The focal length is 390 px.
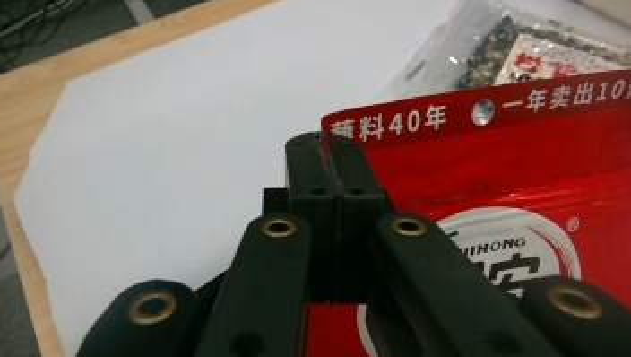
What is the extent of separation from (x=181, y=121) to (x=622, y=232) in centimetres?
29.0

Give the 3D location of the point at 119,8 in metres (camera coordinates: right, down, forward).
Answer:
(-0.824, -0.715, 1.580)

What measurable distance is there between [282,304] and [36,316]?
25.7cm

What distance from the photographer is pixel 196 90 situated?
13.33 inches

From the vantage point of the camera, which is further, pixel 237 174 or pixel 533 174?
pixel 237 174

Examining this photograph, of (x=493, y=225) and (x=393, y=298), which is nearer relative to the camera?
(x=393, y=298)

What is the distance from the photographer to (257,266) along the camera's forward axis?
65mm

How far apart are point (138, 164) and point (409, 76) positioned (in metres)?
0.242

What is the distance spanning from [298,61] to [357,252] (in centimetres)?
30.5

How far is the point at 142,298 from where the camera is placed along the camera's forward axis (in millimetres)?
59

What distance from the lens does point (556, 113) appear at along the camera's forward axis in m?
0.155

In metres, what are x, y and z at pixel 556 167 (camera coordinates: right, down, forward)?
(0.095, -0.004, 0.159)

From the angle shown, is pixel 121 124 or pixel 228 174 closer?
pixel 228 174

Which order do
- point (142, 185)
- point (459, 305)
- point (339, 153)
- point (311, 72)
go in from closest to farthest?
point (459, 305) < point (339, 153) < point (142, 185) < point (311, 72)

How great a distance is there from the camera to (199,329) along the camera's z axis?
60 mm

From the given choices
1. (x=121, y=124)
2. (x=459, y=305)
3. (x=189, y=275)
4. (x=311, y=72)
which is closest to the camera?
(x=459, y=305)

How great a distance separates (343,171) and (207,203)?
0.193 m

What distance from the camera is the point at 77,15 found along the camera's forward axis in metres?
1.543

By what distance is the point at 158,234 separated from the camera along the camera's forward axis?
0.256 m

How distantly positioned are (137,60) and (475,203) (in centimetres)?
33.3

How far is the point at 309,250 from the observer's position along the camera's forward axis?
71mm

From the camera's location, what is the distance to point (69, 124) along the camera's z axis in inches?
12.22

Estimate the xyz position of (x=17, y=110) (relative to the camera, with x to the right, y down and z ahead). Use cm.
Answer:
(-27.9, -6.4, 34.4)
